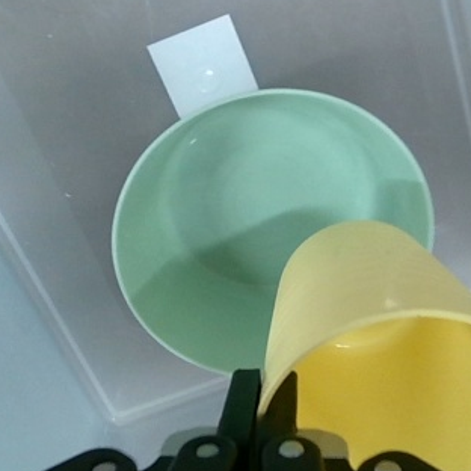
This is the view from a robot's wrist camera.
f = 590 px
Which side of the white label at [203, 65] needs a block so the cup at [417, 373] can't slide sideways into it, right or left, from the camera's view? right
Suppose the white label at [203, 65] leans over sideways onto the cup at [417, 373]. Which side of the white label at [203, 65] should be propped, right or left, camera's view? right
